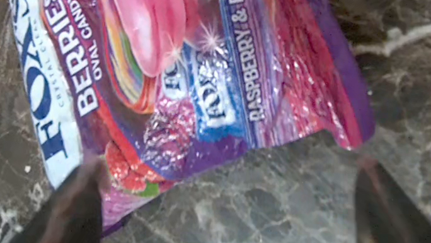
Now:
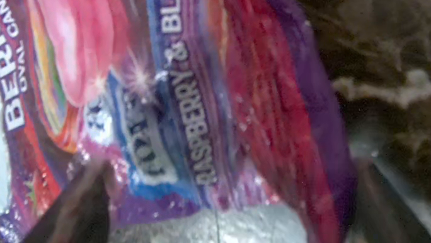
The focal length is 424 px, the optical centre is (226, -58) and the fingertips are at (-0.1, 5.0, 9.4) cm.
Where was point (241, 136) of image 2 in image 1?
[283, 76]
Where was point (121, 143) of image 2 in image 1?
[193, 95]
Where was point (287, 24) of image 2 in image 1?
out of view
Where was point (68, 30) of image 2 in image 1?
[143, 22]
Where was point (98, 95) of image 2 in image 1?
[174, 62]
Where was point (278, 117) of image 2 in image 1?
[311, 55]
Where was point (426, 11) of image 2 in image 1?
out of view
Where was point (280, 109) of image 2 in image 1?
[311, 50]
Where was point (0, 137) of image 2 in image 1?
[72, 125]
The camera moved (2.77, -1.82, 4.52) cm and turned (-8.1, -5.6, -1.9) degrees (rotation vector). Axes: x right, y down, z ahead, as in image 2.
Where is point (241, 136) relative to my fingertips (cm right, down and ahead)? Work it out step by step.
In image 1: (283, 76)
Lens distortion: small
Without the rotation = (283, 76) rotated by (8.1, 5.6, 1.9) degrees = (320, 17)
Parallax in y = 17 - 136 = -119 px
Pixels from centre = 17 - (-58) = 75 px
Depth = (focal length * move down - pixels from centre * move ahead) / parallax = (424 * (-1.82) - 75 * 4.52) / (-119) = (-771.68 - 339) / (-119) = -1110.68 / (-119) = 9.3 cm
Right of the camera: about 0.3 cm
Down from the camera: about 4.0 cm
Offset = (right, down, depth) - fingertips = (0.3, 4.0, 9.3) - (-0.1, 5.0, 9.4) = (0.4, -1.0, -0.1) cm
If I closed now, would that point be between the fingertips? yes
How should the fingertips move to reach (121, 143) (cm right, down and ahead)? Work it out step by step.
In image 1: (193, 95)
Lens distortion: small
Without the rotation = (193, 95) rotated by (8.1, 5.6, 1.9) degrees = (231, 29)
Parallax in y = 29 - 143 = -114 px
Pixels from centre = 29 - (-58) = 87 px
Depth = (focal length * move down - pixels from centre * move ahead) / parallax = (424 * (-1.82) - 87 * 4.52) / (-114) = (-771.68 - 393.24) / (-114) = -1164.92 / (-114) = 10.2 cm
Right of the camera: about -2.5 cm
Down from the camera: about 4.5 cm
Offset = (right, down, depth) - fingertips = (-2.5, 4.5, 10.2) - (-0.1, 5.0, 9.4) = (-2.4, -0.5, 0.8) cm
If I closed now, would that point be between the fingertips? maybe
